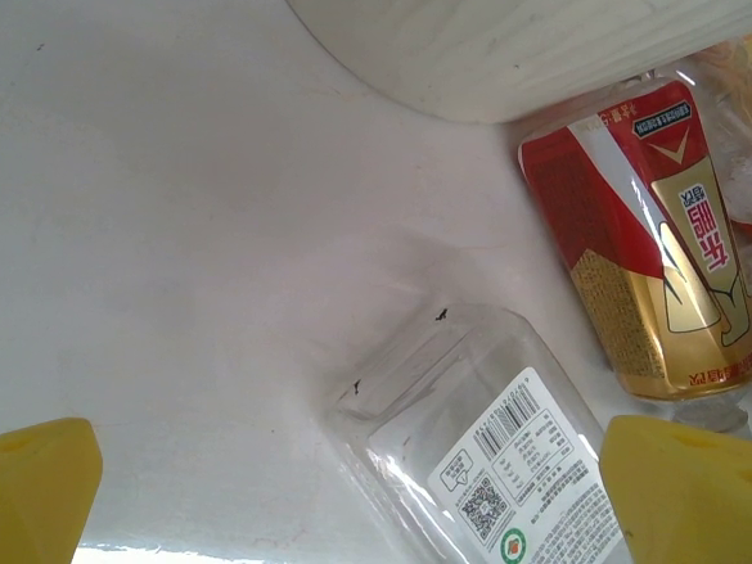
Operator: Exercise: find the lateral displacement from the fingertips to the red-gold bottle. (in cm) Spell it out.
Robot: Thirteen centimetres to the right
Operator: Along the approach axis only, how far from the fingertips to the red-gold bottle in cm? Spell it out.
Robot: Thirteen centimetres
